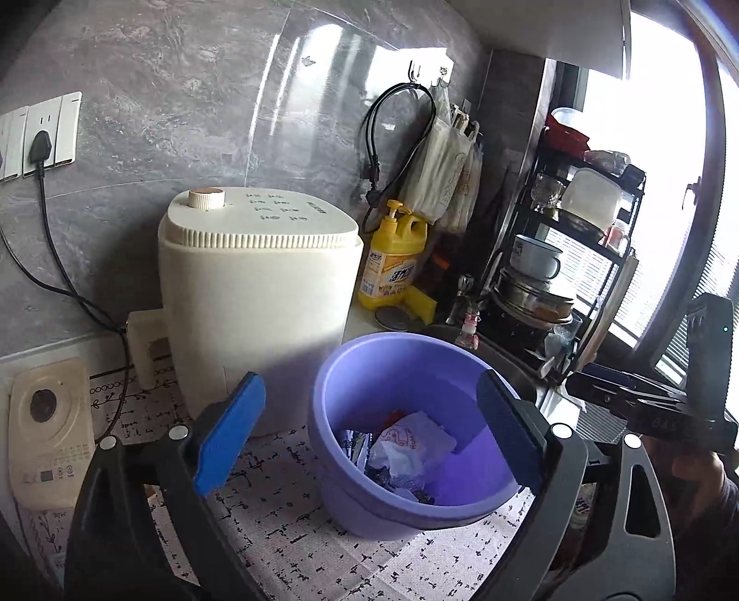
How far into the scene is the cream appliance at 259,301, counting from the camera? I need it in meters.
0.212 m
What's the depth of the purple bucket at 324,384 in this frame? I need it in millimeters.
203 mm
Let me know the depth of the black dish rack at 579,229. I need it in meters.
0.504 m
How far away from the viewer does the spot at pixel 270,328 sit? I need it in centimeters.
23.0 cm
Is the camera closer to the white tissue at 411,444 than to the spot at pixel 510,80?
yes
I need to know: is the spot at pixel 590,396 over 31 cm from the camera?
no
